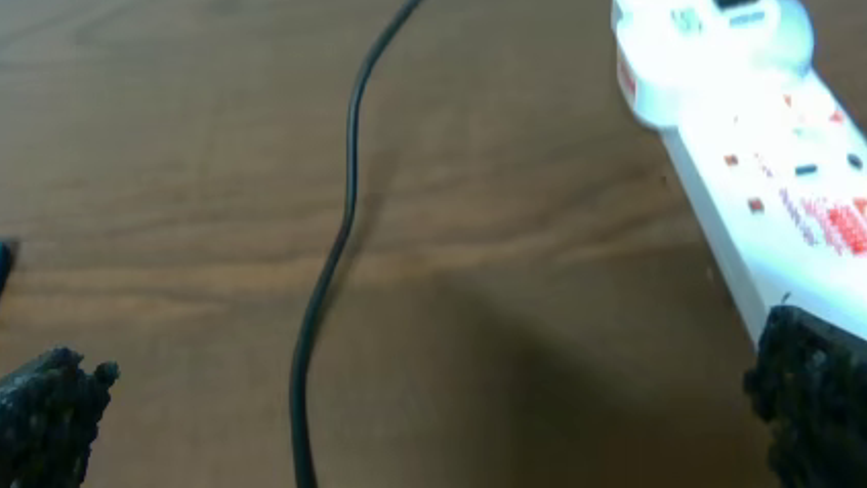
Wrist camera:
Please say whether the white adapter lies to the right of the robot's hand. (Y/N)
Y
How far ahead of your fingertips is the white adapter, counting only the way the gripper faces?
11.5 cm
